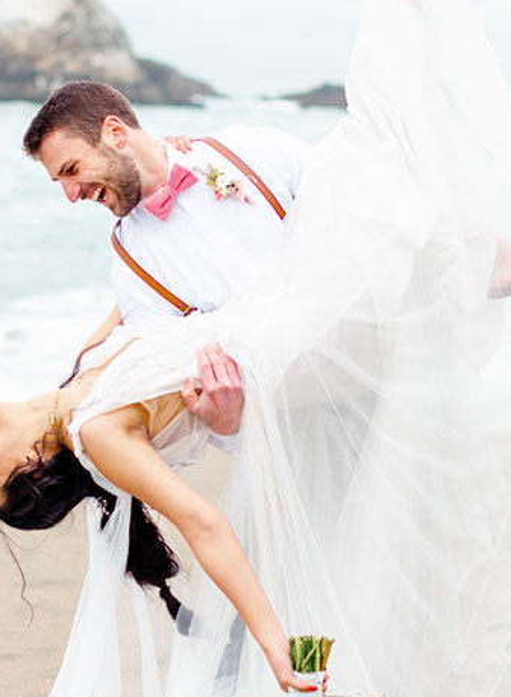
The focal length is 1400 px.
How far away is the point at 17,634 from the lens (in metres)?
5.50

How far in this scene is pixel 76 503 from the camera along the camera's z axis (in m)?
3.47

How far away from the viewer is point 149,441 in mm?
3247

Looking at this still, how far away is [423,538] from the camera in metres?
3.36

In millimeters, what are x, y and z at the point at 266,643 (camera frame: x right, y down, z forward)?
(23, 630, 3004)

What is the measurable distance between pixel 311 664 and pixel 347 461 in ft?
1.89

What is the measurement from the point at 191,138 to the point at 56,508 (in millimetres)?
1009

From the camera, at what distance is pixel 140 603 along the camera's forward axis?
3638mm

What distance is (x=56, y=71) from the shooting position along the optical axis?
36.4m

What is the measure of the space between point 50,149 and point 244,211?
1.68 ft

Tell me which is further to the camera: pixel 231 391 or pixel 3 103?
pixel 3 103

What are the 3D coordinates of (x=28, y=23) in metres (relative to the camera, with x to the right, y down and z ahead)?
(-6.00, -8.58, 36.93)

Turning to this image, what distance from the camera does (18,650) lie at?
530cm

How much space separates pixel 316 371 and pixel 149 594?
0.82 metres

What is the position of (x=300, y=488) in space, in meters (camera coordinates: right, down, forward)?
(0.11, 0.34, 3.37)

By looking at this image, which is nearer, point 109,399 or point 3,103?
point 109,399

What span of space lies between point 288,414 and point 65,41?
1371 inches

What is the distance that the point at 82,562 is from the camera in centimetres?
643

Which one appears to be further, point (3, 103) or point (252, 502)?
point (3, 103)

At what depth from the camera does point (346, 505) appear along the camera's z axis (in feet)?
11.0

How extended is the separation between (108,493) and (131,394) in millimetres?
430
